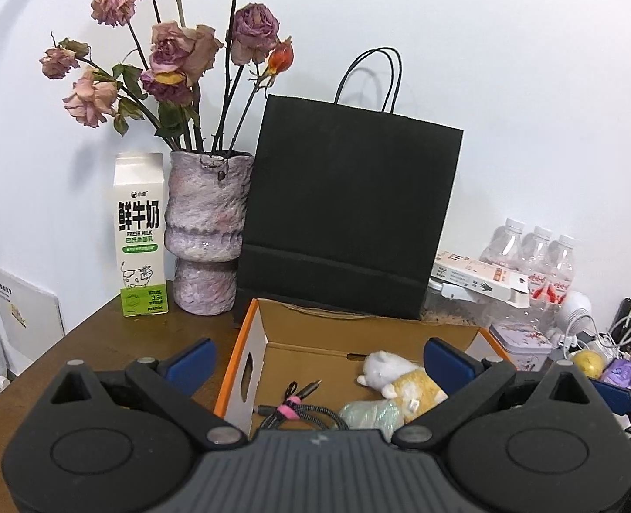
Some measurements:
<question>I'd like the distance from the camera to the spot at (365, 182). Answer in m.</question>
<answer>Depth: 0.386m.</answer>
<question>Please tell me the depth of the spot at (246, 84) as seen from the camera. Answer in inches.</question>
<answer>18.1in or so.</answer>
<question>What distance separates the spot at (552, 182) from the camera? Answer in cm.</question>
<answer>Its depth is about 44.5cm.</answer>
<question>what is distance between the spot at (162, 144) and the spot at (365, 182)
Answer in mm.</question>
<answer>Estimated: 367mm.</answer>
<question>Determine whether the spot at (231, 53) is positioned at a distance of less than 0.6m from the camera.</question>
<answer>Yes</answer>
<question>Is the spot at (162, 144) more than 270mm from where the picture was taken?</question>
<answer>Yes</answer>
